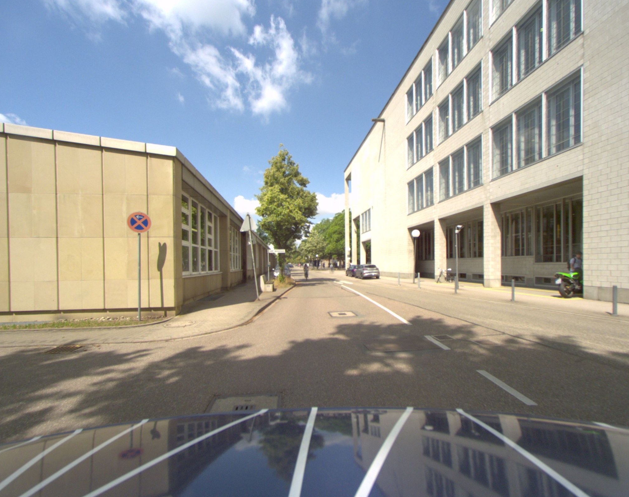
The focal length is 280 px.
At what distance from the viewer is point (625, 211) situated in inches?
370

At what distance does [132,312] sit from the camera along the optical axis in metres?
8.11

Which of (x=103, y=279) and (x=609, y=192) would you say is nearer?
(x=103, y=279)

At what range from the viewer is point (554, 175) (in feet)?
39.3

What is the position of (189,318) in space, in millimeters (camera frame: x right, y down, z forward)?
(-3880, 2208, 8656)

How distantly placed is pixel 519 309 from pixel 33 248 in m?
14.9

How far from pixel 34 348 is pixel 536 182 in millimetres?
18095

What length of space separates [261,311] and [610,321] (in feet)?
32.6

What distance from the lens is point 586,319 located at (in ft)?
25.0

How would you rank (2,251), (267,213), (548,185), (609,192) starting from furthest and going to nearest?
(267,213) > (548,185) > (609,192) > (2,251)

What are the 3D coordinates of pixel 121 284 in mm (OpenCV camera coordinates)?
(-5584, 1074, 8128)

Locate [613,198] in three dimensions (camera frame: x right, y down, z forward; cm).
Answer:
(1025, -169, 979)

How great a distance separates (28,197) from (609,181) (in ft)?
60.3

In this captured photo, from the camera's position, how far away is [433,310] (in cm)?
907

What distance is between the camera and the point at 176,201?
8.70m

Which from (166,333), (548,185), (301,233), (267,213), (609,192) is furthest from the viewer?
(301,233)

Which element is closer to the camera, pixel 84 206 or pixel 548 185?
pixel 84 206

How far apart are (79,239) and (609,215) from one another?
17080mm

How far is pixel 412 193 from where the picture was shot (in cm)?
2644

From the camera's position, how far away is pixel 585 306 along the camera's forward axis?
912cm

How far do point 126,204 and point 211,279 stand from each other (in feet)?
19.7

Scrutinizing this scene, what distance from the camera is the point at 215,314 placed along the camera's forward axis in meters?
9.09

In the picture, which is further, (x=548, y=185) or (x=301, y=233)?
(x=301, y=233)
